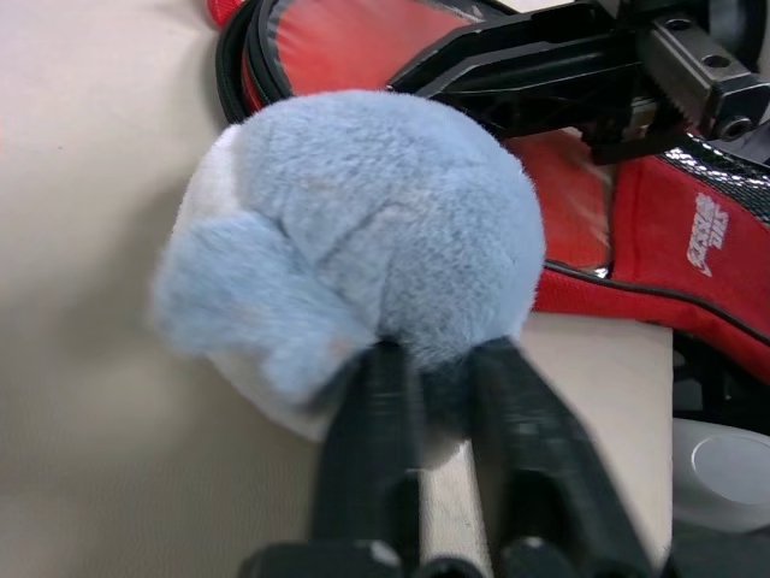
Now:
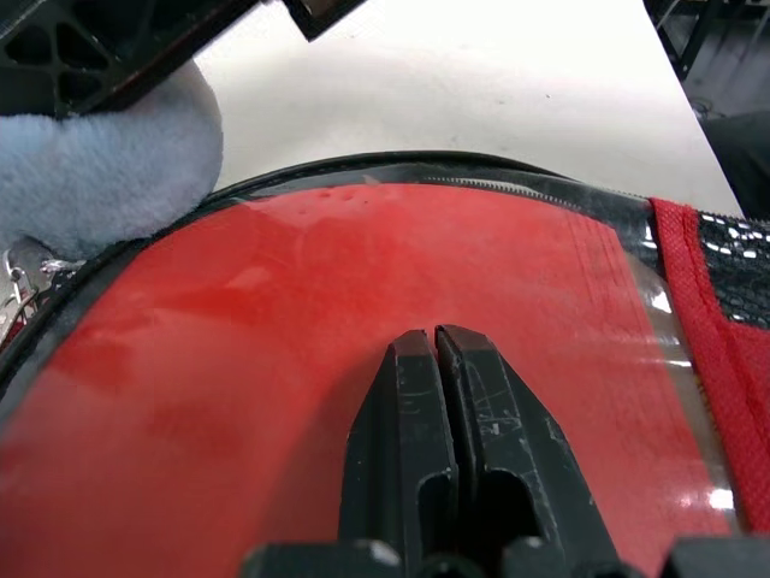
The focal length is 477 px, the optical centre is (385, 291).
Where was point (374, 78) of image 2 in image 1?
out of view
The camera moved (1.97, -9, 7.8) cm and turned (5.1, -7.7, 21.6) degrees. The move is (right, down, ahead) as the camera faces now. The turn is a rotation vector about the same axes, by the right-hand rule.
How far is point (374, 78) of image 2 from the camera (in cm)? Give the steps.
In image 1: out of view, so can't triangulate
Depth ~ 23.2 cm
